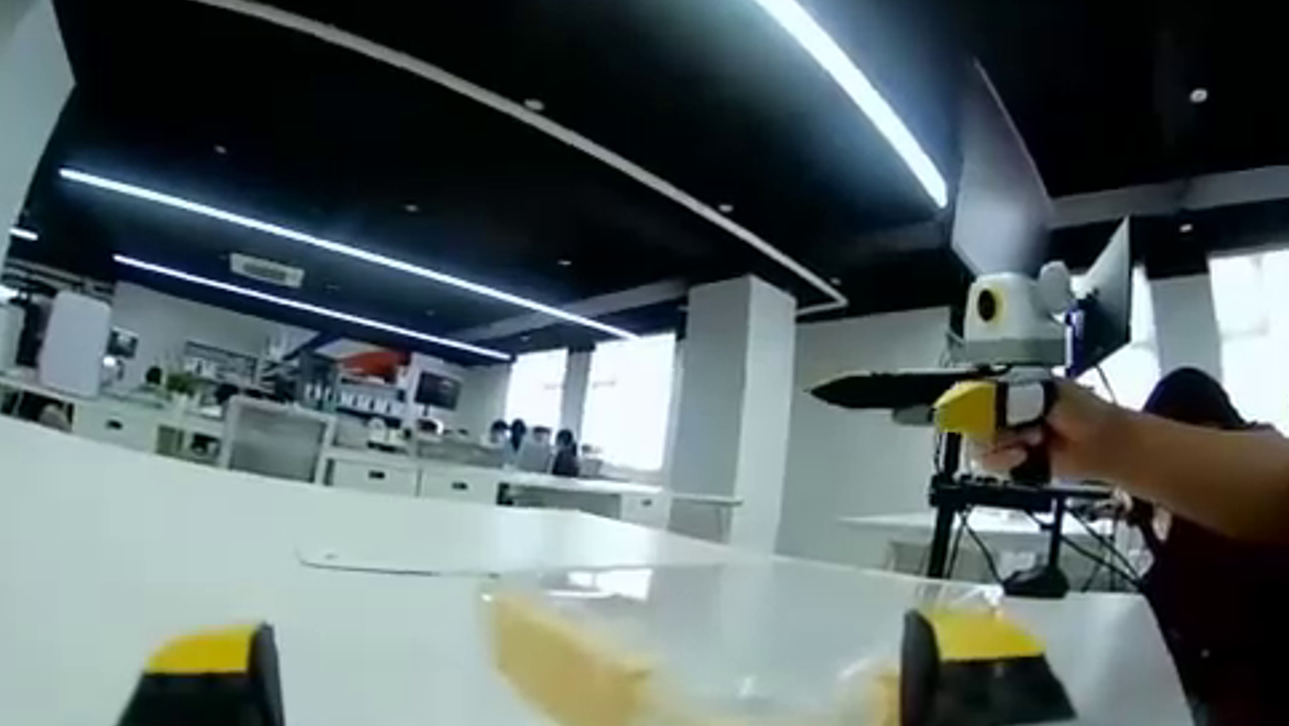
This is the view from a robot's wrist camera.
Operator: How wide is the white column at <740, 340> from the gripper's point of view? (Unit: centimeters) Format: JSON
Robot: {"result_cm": 100.2}
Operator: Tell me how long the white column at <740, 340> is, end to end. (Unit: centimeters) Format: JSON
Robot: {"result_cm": 183.2}
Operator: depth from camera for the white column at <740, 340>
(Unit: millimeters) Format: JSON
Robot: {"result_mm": 4598}
